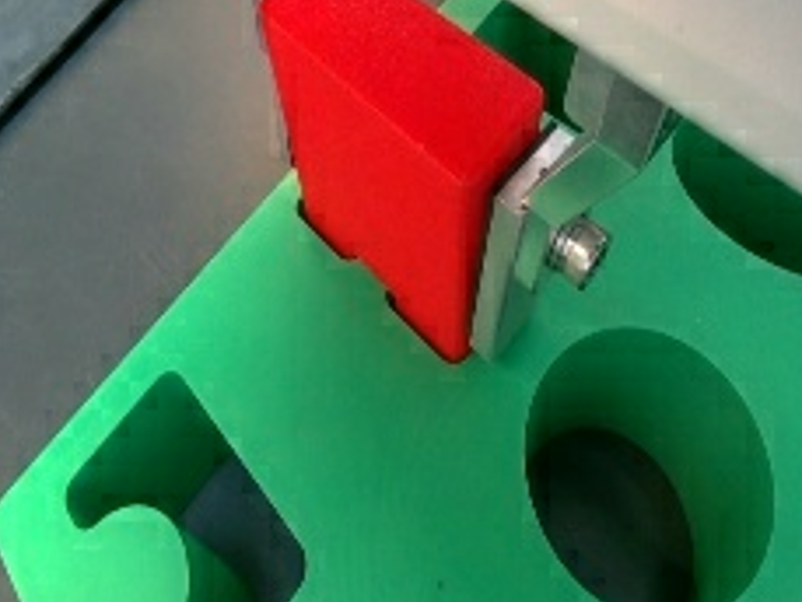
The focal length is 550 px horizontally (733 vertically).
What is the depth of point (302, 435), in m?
0.138
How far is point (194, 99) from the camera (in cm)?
27.3
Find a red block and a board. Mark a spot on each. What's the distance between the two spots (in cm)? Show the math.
Red block: pixel (383, 124), depth ≈ 10.8 cm
Board: pixel (320, 544), depth ≈ 12.8 cm
Difference in the image plane ≈ 7.0 cm
Depth difference = 12.8 − 10.8 = 2.0 cm
Total distance = √(difference in the image plane² + depth difference²) = √(7.0² + 2.0²) = 7.3 cm
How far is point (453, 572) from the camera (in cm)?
12.1
